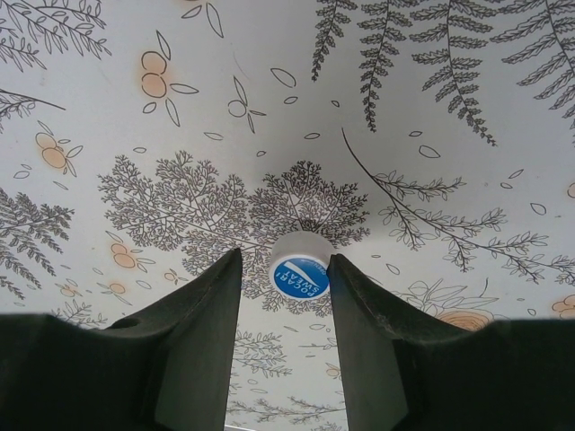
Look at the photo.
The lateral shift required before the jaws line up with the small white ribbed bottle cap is seven millimetres to the right.
